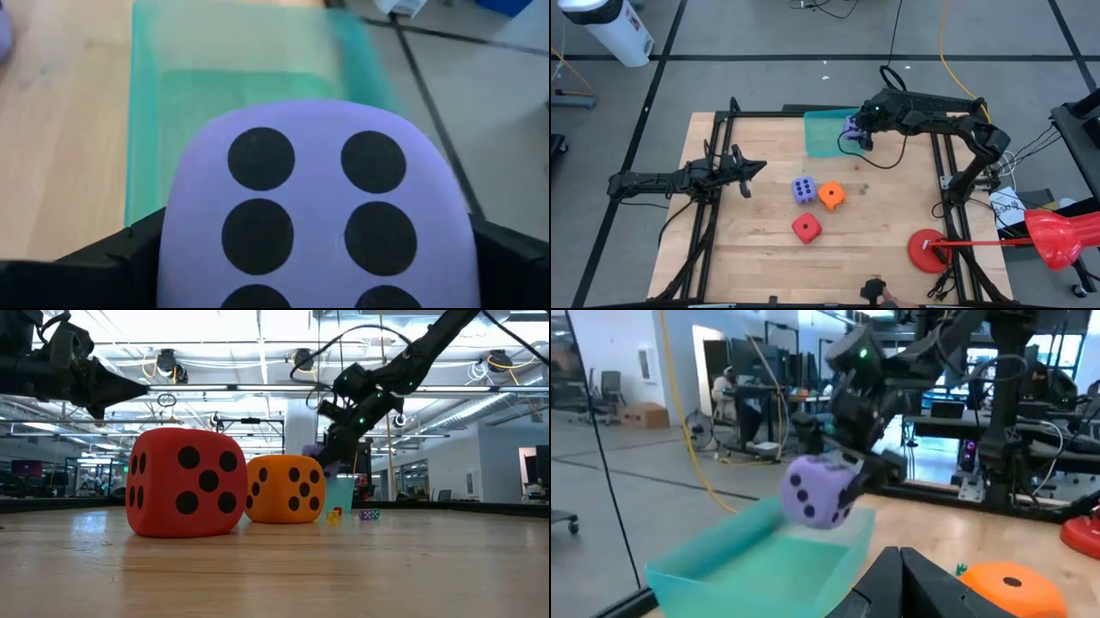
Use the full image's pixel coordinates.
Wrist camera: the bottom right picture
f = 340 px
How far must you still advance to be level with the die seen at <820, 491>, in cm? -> 30.9 cm
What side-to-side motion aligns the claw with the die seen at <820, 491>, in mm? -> left 71 mm
